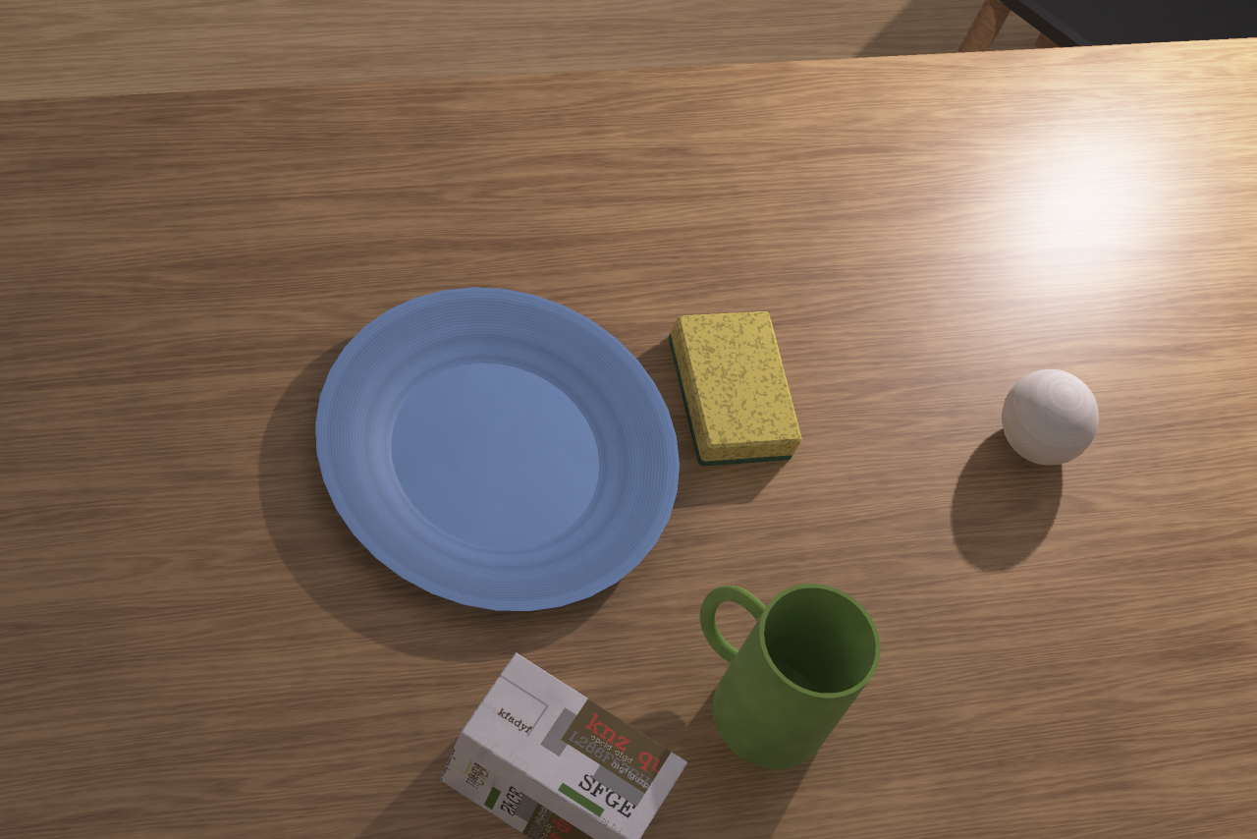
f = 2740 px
depth at the point at (1250, 82) - 7.1 feet
true distance the sponge at (734, 388) to the ball at (1050, 417) - 0.7 feet
estimated depth of the box at (558, 761) - 5.4 feet
camera range to the plate at (497, 449) - 6.0 feet
the sponge at (734, 388) distance from lens - 6.1 feet
estimated depth of the ball at (1050, 417) - 6.1 feet
